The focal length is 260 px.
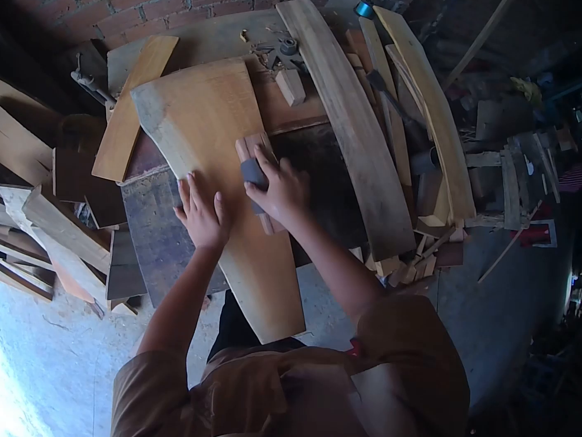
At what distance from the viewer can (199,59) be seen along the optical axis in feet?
1.658

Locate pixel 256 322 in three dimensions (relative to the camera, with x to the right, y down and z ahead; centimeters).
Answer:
(-6.6, 21.2, 48.7)

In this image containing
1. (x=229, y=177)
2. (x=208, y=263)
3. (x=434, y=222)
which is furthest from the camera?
(x=434, y=222)

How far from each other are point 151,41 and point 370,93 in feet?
1.761

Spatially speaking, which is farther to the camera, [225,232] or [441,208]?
[441,208]

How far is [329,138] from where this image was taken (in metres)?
0.553

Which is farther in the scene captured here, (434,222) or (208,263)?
(434,222)

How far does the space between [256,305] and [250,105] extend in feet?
1.330

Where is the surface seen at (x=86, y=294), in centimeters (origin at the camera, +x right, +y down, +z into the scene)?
(-102.2, 39.8, 93.8)

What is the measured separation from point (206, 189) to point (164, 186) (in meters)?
0.110

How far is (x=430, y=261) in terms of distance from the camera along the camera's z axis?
4.640 feet

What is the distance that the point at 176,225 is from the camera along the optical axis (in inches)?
18.58

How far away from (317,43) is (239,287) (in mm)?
567

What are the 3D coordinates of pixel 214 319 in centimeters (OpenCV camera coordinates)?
(-38.4, 52.4, 120.0)

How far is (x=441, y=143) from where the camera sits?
0.490 meters

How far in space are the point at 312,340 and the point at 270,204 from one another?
1128mm

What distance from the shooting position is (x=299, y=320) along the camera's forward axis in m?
0.510

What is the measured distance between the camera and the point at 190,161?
45.1 centimetres

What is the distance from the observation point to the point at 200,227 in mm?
423

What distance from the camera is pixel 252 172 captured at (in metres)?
0.431

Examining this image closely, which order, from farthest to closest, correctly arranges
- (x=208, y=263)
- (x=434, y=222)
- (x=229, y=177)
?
1. (x=434, y=222)
2. (x=229, y=177)
3. (x=208, y=263)

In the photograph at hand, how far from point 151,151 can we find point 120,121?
0.105 meters
